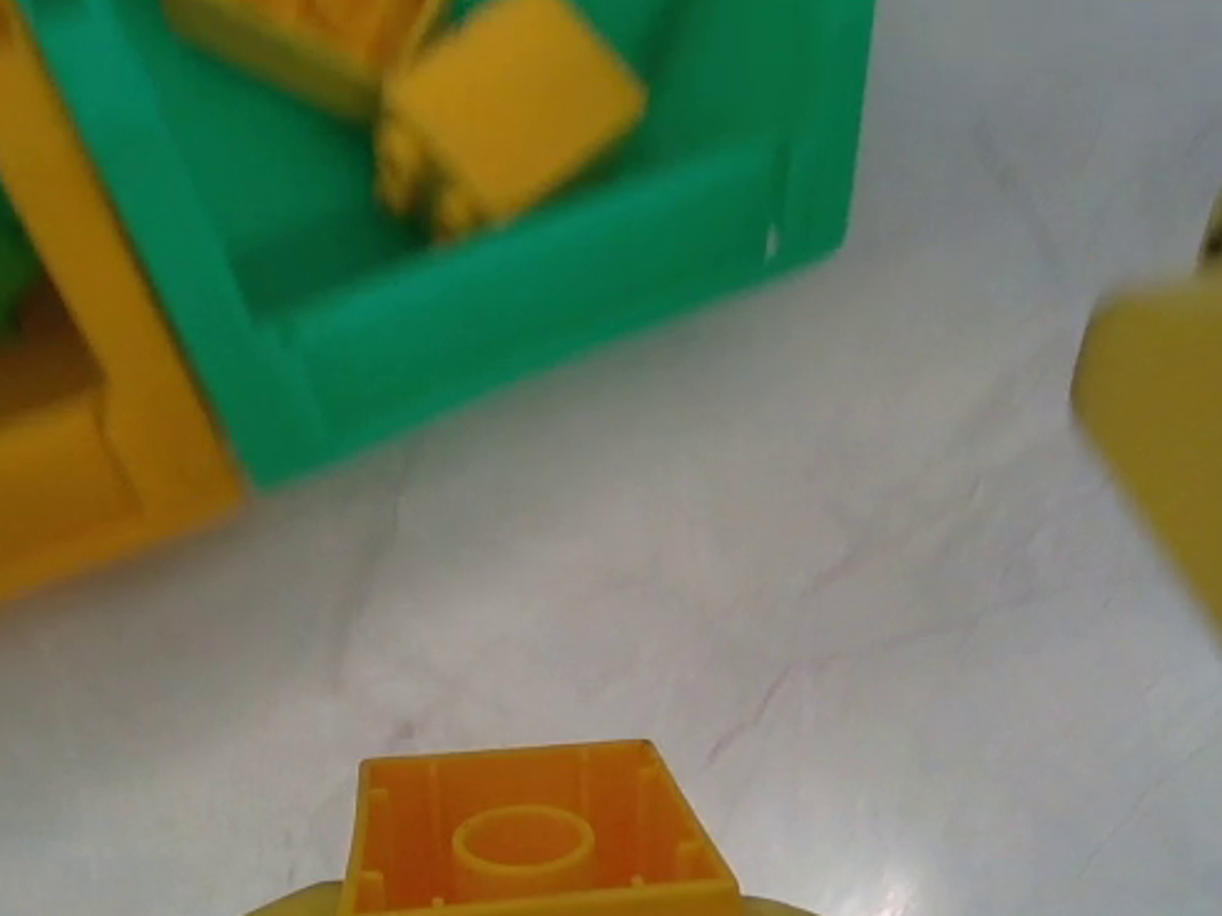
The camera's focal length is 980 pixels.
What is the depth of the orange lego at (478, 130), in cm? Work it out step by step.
True size ≈ 4.9 cm
Edges: (386, 204), (597, 37)
Apparent size = √((597 − 386)² + (204 − 37)²) = 269 px
Distance from the camera = focal length × true size ÷ apparent size = 980 × 4.9 ÷ 269 = 17.9 cm
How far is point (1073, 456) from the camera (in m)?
0.226
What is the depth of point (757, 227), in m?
0.177
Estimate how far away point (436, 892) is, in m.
0.096
